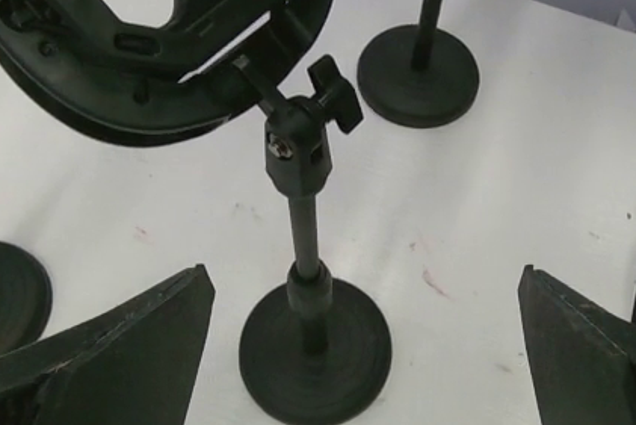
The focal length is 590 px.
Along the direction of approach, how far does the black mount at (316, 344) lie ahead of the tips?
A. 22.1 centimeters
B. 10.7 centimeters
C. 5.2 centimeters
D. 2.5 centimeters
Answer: B.
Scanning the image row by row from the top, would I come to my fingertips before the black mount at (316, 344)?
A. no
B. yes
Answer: B.
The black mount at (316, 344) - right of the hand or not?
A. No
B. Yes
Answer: A.
